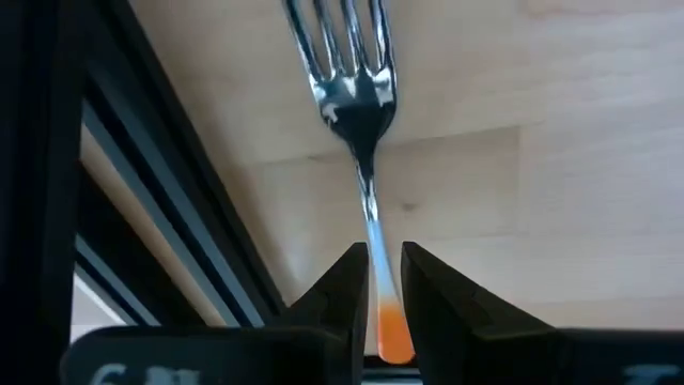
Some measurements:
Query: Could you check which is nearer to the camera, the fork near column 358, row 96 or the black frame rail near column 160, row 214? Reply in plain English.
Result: Of the two, the fork near column 358, row 96 and the black frame rail near column 160, row 214, the one nearest the camera is the fork.
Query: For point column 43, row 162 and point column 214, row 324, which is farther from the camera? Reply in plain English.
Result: Between point column 43, row 162 and point column 214, row 324, the more distant from the lens is point column 214, row 324.
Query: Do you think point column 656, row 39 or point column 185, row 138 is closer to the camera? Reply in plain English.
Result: Comparing point column 656, row 39 and point column 185, row 138, the smaller distance from the camera belongs to point column 656, row 39.
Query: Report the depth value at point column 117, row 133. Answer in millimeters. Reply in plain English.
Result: Point column 117, row 133 sits 114 mm from the camera.
